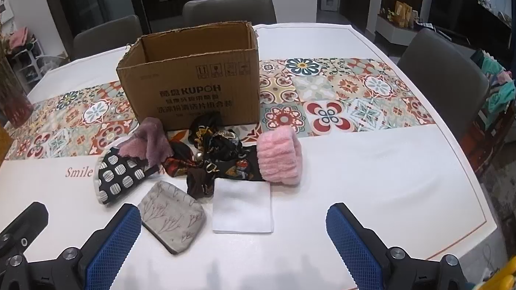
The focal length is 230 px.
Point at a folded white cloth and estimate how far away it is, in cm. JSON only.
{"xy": [243, 209], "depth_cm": 31.1}
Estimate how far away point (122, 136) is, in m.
0.447
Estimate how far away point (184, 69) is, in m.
0.334
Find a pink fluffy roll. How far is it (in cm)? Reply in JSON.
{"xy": [280, 156], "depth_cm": 30.5}
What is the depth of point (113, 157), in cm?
35.3
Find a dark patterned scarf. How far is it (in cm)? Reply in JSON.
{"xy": [219, 154], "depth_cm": 34.7}
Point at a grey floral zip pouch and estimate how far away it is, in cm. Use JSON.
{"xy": [171, 218], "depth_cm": 29.9}
